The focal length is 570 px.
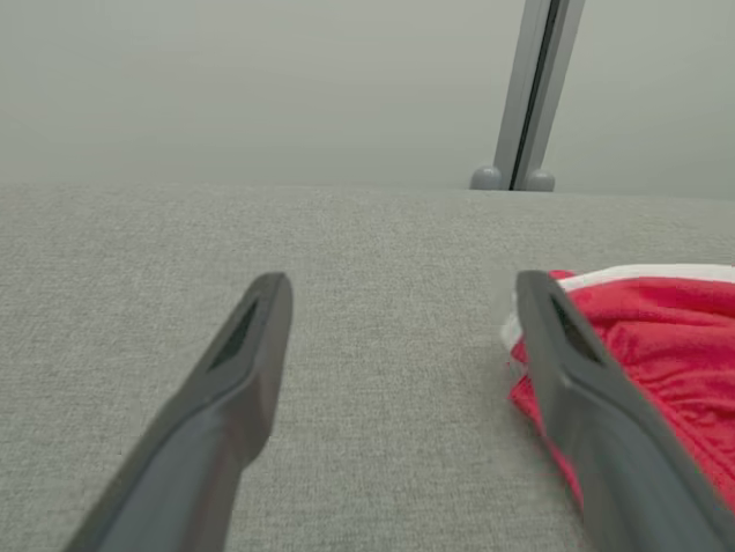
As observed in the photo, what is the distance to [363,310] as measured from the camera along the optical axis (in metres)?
0.272

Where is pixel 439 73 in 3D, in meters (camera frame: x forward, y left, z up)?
(0.656, -0.085, 0.239)

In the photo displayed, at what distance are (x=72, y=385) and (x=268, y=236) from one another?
0.134m

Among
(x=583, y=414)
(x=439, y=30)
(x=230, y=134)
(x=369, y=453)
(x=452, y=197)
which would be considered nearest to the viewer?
(x=583, y=414)

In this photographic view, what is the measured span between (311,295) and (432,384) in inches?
3.13

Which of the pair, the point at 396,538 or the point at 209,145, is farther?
the point at 209,145

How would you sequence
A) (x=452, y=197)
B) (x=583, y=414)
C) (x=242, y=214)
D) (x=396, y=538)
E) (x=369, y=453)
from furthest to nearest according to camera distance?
(x=452, y=197) > (x=242, y=214) > (x=369, y=453) > (x=396, y=538) > (x=583, y=414)

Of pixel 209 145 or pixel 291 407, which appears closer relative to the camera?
pixel 291 407

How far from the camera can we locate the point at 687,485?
62 millimetres

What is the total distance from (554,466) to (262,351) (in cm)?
15.3

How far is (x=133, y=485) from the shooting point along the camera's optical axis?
0.215 ft

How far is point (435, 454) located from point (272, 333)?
0.441 ft

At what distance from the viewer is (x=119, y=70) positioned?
0.644m

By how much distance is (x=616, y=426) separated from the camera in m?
0.070

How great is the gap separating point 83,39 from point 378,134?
13.29 inches

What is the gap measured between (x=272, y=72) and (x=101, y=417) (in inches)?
20.37

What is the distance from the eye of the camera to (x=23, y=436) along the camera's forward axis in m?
0.213

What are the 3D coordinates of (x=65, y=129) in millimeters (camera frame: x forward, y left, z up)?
(685, 353, 173)

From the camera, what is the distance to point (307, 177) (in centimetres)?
73.1

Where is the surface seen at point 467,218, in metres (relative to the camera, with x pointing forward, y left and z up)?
(0.363, -0.064, 0.037)

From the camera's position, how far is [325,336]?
25.7 cm

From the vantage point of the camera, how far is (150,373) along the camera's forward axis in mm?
237

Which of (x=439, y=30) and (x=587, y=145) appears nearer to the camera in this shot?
(x=439, y=30)
